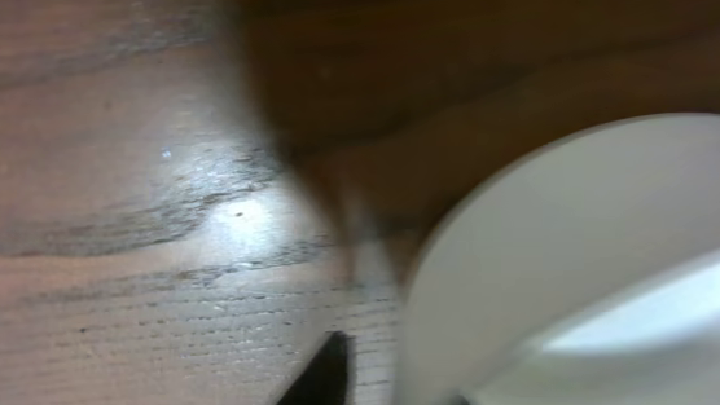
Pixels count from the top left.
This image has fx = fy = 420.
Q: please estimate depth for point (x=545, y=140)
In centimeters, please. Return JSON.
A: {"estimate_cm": 8.6}
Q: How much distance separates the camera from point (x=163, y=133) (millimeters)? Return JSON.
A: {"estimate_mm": 82}
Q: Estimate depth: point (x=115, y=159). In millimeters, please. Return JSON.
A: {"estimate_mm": 85}
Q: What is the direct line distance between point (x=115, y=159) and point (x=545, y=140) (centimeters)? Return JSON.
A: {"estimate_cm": 8.7}
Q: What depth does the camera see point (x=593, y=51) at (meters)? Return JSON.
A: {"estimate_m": 0.077}
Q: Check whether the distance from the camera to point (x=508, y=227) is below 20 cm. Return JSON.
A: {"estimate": true}
